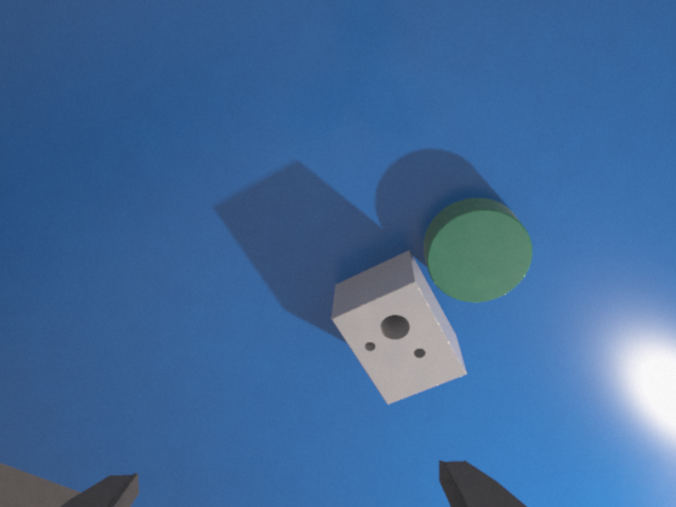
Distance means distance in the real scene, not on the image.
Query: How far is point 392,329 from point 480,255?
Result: about 6.9 cm
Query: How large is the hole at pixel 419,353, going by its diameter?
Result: about 0.7 cm
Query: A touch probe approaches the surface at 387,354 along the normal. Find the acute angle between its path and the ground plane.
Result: about 90°
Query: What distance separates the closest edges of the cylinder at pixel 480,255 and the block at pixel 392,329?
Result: about 0.6 cm
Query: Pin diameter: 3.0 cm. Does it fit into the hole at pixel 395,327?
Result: no
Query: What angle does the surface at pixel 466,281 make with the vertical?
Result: about 90°
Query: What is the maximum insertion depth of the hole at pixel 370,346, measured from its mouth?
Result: about 0.6 cm
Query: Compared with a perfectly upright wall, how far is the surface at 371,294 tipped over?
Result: about 1°
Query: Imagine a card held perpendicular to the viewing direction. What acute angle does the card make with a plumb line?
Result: about 65°
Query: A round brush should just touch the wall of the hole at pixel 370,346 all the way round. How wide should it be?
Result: about 0.7 cm
